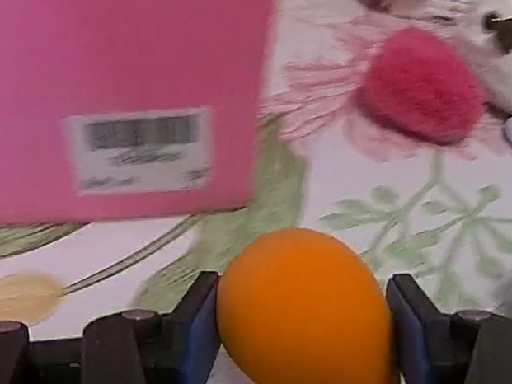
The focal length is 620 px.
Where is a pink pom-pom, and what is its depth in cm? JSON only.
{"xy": [421, 93], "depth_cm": 27.7}
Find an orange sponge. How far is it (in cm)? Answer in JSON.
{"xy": [306, 336], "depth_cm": 12.6}
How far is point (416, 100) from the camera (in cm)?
27.8
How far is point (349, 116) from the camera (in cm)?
30.3
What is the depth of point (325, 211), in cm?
25.4
